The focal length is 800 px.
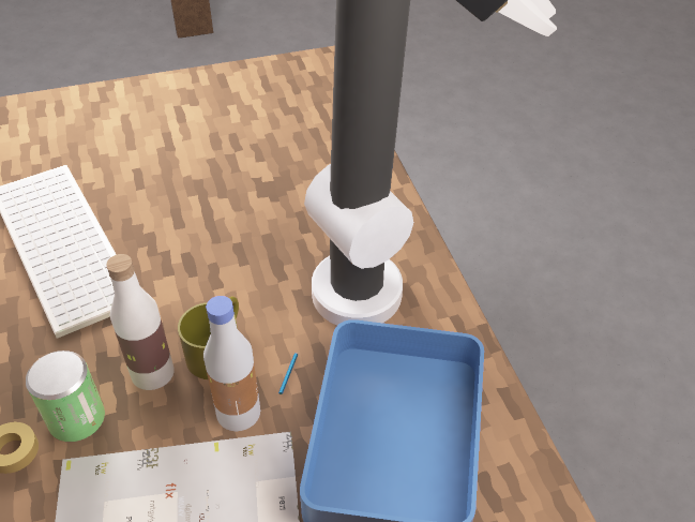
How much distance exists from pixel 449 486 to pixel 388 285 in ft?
1.068

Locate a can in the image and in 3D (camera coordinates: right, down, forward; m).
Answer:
[65,396], at (-0.346, 0.166, 1.007)

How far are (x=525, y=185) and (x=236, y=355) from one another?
179.8 cm

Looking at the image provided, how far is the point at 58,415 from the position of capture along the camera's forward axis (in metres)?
1.030

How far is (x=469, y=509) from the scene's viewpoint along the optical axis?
967mm

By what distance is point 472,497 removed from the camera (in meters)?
0.956

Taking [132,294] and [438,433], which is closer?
[132,294]

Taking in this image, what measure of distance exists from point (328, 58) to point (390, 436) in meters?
0.913

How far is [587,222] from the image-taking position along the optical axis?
2480mm

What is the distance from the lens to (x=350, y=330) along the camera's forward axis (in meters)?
1.150

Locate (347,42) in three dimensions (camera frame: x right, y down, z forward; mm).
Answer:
(0, -245, 898)

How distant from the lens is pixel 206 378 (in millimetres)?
1149

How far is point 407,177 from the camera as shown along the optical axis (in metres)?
1.445

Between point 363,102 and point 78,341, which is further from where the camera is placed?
point 78,341

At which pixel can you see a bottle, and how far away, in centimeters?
(138, 327), 103.8 centimeters

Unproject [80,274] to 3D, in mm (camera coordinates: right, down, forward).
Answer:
(-411, 22, 1261)

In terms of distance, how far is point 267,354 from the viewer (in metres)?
1.180

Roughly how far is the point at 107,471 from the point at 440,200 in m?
1.673

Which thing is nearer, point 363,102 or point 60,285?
point 363,102
